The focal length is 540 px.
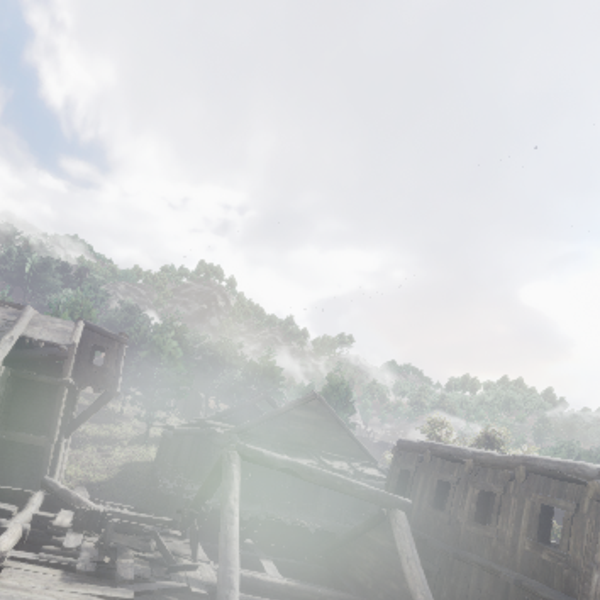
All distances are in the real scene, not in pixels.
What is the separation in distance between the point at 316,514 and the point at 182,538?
13.7 meters

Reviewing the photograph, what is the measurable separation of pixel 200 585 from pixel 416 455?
1021 cm

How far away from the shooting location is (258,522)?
15.8 m

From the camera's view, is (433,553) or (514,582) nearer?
(514,582)

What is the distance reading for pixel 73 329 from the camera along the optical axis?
2501 cm

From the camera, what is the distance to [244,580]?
12.9 meters

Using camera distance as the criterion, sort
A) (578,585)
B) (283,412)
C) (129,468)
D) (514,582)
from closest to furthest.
(578,585) → (514,582) → (283,412) → (129,468)

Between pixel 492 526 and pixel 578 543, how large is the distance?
2.77m

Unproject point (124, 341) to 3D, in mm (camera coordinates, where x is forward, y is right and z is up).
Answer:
(26659, -8959, -2281)

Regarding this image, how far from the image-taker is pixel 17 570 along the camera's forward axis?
31.2 ft

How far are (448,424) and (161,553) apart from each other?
24754 mm

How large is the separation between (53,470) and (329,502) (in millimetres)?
14371

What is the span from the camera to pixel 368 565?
1446 centimetres

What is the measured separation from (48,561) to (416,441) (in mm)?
13176

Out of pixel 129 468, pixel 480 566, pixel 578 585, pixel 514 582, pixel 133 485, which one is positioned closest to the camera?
pixel 578 585

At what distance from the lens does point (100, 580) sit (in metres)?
10.2

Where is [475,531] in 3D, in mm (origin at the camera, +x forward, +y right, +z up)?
(14910, 4833, -6557)

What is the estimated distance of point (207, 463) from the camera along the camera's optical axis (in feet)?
98.6

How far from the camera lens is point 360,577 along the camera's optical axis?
47.9ft

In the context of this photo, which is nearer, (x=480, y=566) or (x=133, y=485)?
(x=480, y=566)

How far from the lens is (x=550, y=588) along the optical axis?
39.9ft

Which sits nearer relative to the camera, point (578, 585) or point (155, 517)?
point (578, 585)

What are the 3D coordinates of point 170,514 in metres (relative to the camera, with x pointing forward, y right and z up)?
(24.99, -6.41, -10.67)
